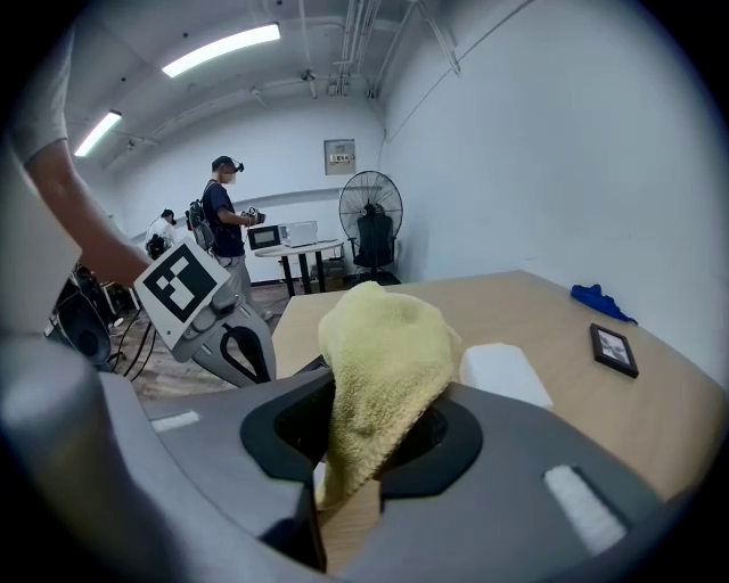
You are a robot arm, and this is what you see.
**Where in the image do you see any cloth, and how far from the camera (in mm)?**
[381, 353], 75 millimeters

